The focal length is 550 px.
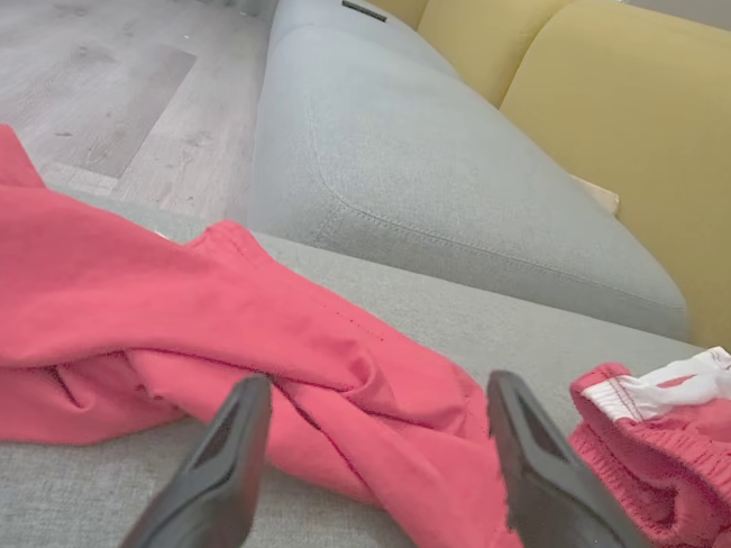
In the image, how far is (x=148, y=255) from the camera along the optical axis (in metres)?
0.23

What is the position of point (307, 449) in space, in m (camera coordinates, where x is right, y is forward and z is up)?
(-0.020, 0.181, -0.060)

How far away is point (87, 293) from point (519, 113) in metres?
1.44

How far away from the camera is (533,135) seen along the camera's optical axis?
4.526ft

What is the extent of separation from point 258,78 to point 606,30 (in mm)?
1374

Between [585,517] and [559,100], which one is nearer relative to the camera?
[585,517]

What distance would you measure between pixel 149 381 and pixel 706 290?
81.9cm

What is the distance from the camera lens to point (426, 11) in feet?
8.43

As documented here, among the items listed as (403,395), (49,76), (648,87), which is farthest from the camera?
(49,76)

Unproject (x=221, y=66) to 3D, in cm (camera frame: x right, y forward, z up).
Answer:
(-53.3, 215.3, 76.4)

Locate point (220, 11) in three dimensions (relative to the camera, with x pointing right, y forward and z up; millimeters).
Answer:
(-776, 3131, 1399)

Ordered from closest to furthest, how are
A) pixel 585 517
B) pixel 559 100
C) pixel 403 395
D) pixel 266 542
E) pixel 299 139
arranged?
pixel 585 517 < pixel 266 542 < pixel 403 395 < pixel 299 139 < pixel 559 100

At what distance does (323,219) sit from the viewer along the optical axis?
0.59m

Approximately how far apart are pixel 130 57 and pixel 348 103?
1.33m

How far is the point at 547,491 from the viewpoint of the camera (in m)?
0.07

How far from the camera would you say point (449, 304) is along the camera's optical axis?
0.38m

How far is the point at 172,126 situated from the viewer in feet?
4.87

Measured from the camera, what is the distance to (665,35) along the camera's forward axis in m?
1.07

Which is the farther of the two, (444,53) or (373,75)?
(444,53)

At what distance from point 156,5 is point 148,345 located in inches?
115.20

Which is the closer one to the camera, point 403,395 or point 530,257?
point 403,395

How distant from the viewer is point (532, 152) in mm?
1036

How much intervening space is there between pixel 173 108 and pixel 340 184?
117.1 cm
